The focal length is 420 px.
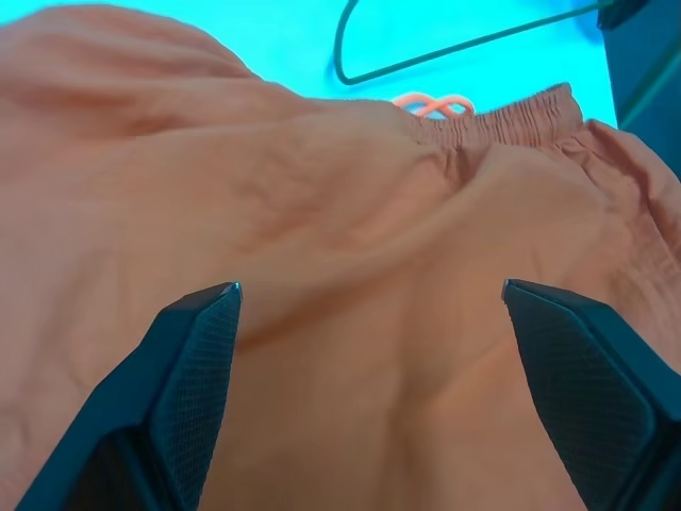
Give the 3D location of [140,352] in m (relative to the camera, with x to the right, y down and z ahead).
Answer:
(-0.033, 0.015, 0.067)

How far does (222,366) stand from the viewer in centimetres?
9.0

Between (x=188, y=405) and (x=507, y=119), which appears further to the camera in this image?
(x=507, y=119)

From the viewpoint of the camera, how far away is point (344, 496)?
0.123 m

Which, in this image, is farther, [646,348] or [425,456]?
[425,456]

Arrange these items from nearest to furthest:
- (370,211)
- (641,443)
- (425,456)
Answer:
(641,443)
(425,456)
(370,211)

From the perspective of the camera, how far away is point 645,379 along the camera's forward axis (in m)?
0.061

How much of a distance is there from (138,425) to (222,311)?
0.118ft

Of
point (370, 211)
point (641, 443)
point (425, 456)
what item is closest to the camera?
point (641, 443)

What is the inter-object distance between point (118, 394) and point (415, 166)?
0.155m

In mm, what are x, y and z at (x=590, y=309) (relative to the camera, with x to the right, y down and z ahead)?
(46, 9, 76)

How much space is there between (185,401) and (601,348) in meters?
0.069

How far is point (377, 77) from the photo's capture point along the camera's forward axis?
0.248 m

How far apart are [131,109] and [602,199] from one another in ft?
0.715

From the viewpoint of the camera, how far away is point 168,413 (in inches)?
2.44

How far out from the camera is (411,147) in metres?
0.193

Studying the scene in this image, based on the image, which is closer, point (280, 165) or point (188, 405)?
point (188, 405)

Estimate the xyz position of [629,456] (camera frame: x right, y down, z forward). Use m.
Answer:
(0.043, 0.030, 0.063)

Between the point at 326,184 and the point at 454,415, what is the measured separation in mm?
99

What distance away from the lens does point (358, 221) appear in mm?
170

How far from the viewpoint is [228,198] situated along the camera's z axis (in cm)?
16.4

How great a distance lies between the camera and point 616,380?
0.212 ft

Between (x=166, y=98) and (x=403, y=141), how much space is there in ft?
0.346
